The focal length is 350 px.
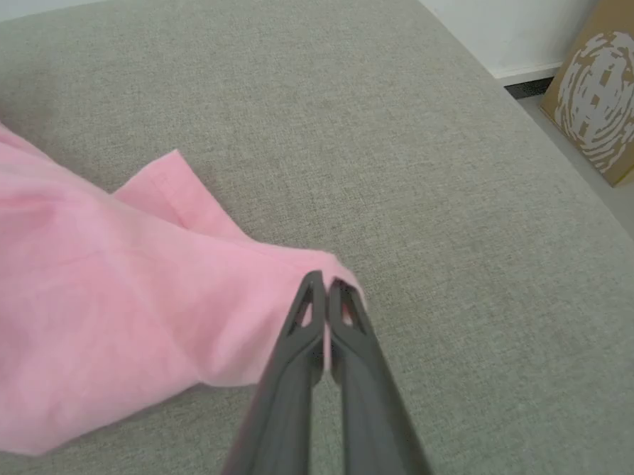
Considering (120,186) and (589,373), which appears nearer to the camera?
(589,373)

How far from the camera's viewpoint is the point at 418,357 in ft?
0.46

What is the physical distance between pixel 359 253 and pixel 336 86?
140mm

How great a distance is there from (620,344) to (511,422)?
0.229ft

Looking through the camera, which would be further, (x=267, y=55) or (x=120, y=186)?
(x=267, y=55)

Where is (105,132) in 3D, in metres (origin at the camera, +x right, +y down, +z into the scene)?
(-0.125, -0.062, 0.213)

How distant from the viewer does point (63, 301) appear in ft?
0.45

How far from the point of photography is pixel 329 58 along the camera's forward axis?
27.5 centimetres

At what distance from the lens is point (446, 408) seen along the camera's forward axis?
129 millimetres

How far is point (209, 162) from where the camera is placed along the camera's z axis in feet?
0.67

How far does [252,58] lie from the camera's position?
0.27 metres

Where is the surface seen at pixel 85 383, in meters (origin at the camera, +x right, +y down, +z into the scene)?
(-0.088, 0.055, 0.129)

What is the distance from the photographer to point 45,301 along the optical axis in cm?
13.8

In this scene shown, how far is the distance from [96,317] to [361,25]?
0.30 metres

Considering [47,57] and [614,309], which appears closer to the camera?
[614,309]

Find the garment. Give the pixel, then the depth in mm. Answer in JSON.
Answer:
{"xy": [89, 281], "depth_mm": 140}

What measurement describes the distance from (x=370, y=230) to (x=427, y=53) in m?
0.19

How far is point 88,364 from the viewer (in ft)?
0.43
